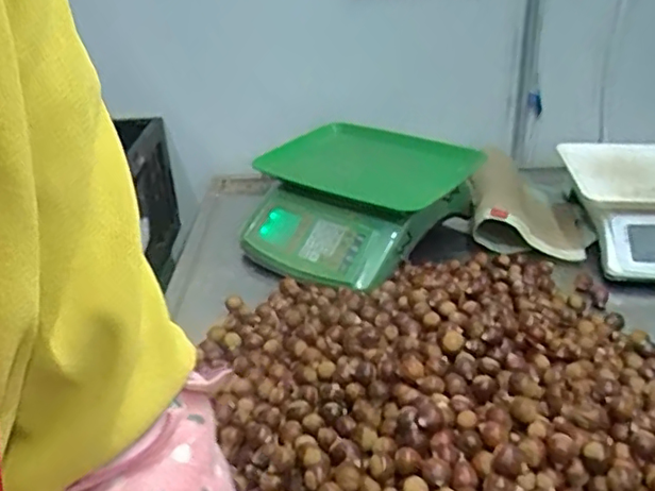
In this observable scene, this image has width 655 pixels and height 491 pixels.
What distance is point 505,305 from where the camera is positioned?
74.6cm

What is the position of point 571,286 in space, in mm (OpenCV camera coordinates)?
(313, 53, 828)

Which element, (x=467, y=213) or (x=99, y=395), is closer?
(x=99, y=395)

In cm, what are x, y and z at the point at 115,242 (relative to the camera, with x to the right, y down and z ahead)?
(-8.9, -0.1, 26.9)

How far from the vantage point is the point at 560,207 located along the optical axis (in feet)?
3.390

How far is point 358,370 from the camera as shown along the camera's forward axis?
2.128ft

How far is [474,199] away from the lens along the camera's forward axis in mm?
905

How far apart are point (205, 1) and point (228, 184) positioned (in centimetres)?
35.7

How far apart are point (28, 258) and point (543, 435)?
0.445 m

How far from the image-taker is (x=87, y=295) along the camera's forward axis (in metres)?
0.253

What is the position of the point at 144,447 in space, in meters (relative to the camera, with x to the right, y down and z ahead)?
(-0.080, 0.088, 0.281)

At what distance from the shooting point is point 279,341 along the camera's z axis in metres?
0.721

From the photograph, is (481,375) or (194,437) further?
(481,375)

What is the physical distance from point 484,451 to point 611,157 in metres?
0.638

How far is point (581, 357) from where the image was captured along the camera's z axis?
0.659m

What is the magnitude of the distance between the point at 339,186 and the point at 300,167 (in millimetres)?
68

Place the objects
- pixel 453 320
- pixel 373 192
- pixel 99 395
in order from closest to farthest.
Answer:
pixel 99 395
pixel 453 320
pixel 373 192

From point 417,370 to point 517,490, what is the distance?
0.151 meters

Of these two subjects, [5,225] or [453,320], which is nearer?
[5,225]

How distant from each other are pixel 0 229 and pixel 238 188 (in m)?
0.951

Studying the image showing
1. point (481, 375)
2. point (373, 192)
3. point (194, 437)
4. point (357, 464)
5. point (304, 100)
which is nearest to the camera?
point (194, 437)

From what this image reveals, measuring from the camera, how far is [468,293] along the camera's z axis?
74.0cm

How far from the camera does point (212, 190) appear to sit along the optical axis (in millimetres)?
1161
